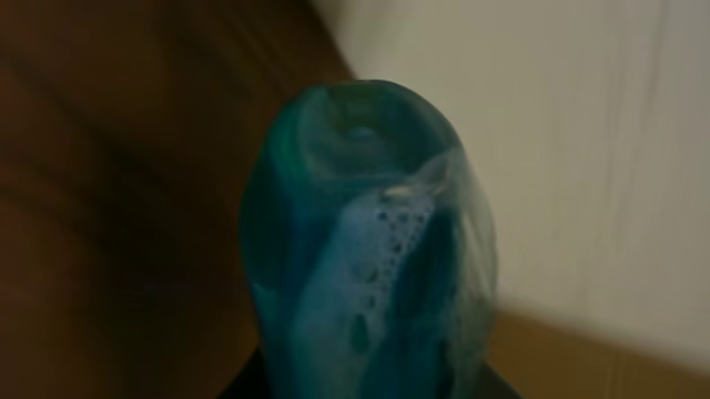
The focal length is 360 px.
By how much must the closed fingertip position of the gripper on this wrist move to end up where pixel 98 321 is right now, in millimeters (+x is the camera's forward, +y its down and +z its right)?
(45, 14, -99)

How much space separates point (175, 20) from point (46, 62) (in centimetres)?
5.0

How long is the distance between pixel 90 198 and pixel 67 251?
0.020 meters

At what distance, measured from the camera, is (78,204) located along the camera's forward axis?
12.9 cm

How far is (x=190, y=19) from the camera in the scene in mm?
150

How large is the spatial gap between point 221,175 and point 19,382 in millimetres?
103

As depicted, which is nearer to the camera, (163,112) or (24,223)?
(24,223)

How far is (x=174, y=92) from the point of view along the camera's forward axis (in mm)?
150

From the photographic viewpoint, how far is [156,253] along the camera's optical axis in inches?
6.06

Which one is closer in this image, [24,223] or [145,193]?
[24,223]

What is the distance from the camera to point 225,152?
0.569 feet

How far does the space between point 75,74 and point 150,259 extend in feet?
0.248

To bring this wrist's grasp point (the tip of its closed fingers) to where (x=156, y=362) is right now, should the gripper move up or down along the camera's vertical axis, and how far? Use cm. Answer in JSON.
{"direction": "down", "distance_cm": 4.0}

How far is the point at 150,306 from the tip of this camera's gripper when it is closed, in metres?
0.107

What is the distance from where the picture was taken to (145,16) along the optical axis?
0.137m

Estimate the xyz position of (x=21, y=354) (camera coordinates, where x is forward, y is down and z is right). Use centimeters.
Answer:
(12.3, 5.4, -11.3)

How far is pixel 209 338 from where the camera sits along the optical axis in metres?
0.181

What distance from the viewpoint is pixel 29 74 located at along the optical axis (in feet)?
0.373

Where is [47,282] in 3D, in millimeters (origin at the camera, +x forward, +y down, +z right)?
(125, 30, -107)

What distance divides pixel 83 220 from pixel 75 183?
0.014m

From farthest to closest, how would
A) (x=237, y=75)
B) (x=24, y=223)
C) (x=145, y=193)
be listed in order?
1. (x=237, y=75)
2. (x=145, y=193)
3. (x=24, y=223)

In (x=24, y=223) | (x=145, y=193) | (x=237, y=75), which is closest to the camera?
(x=24, y=223)

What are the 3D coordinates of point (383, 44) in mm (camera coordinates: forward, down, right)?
(236, -101, 21)

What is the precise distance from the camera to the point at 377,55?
0.787ft

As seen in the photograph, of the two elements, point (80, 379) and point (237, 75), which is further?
point (237, 75)

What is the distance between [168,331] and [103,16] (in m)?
0.131
